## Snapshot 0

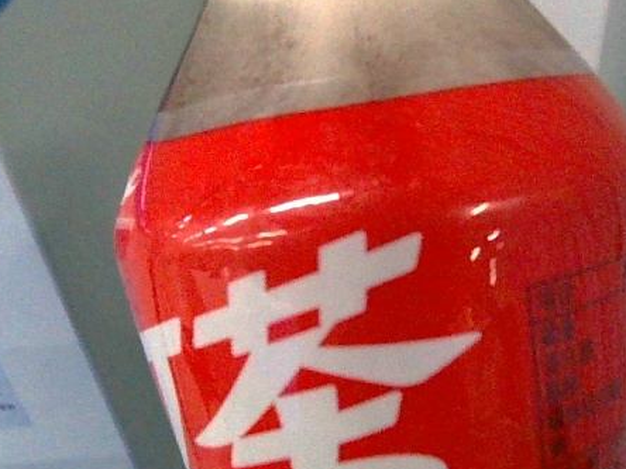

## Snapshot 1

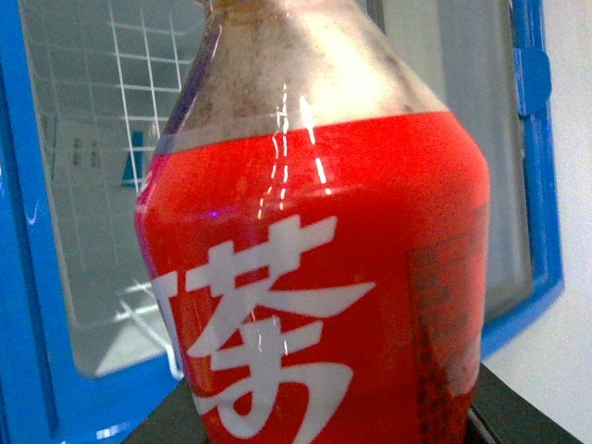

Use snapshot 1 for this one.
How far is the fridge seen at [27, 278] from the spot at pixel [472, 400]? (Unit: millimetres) 223
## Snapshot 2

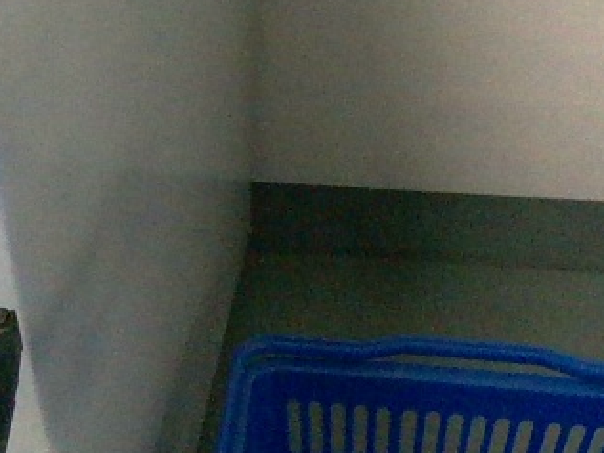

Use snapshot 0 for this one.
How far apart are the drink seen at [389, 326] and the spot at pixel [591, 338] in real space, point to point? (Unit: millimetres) 23
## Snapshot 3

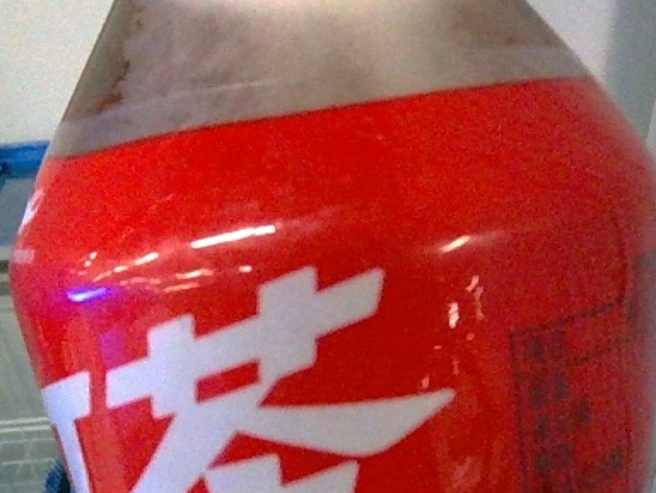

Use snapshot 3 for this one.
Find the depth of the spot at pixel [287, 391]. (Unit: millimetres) 54
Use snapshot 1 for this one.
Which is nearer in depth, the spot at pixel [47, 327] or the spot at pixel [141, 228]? spot at pixel [141, 228]
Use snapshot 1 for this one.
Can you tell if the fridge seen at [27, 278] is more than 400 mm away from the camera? no
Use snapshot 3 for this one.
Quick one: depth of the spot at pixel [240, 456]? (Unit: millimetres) 55
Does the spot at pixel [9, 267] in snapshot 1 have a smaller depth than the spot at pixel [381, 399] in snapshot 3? no
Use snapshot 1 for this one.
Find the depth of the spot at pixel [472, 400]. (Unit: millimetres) 67
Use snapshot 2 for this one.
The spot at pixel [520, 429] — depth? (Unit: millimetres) 577
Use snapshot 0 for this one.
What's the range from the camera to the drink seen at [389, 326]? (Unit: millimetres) 57
